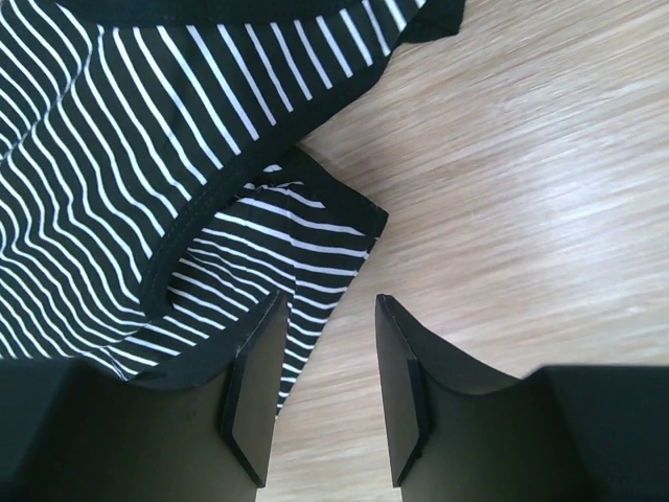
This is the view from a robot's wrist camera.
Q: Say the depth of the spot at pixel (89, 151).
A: The z-distance from the camera to the spot at pixel (89, 151) is 17.1 cm.
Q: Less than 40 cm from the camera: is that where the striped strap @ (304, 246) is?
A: Yes
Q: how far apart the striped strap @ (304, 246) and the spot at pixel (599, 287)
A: The striped strap @ (304, 246) and the spot at pixel (599, 287) are 12.6 cm apart.
